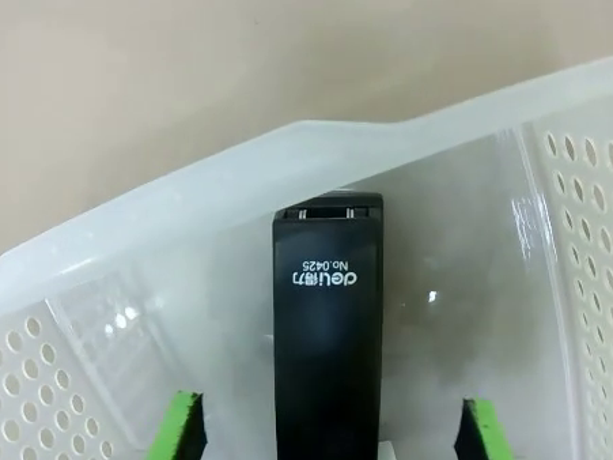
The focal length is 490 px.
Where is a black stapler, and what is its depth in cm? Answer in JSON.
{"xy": [328, 372], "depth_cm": 12.2}
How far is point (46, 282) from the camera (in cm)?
9.9
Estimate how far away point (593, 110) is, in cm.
9.7
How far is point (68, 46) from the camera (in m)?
0.15
